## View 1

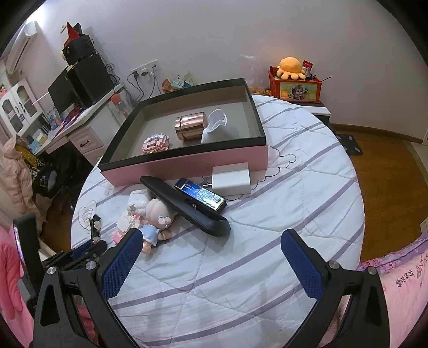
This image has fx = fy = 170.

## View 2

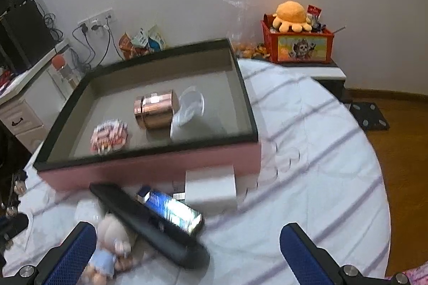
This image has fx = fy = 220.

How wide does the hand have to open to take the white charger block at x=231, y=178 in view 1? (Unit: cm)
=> 4.9 cm
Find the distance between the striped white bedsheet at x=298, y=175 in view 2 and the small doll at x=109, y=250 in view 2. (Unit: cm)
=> 20.4 cm
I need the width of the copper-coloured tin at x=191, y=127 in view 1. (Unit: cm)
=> 5.4 cm
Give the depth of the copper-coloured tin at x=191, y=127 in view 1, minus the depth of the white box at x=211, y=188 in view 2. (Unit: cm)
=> 6.1 cm
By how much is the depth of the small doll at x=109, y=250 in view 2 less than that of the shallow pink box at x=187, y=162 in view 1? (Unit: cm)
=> 4.0 cm
